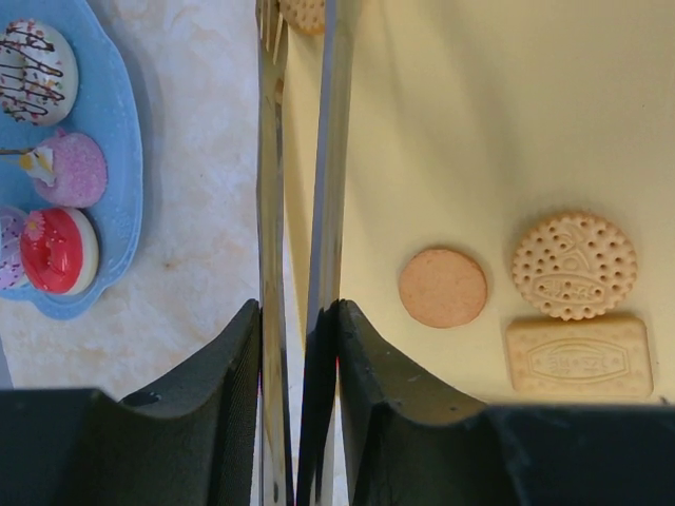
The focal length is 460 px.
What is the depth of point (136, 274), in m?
0.343
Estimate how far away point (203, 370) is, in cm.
8.9
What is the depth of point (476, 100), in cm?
21.4
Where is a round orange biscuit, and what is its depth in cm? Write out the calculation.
Position in the image: (574, 271)
Edges: (546, 314), (604, 220)
Span in pixels = √((604 - 546)² + (314 - 220)²) = 110 px
Real span ≈ 4.7 cm
Distance = focal length × real span / span in pixels = 460 × 4.7 / 110 = 19.7 cm
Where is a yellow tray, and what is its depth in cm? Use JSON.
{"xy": [543, 108], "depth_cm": 20.2}
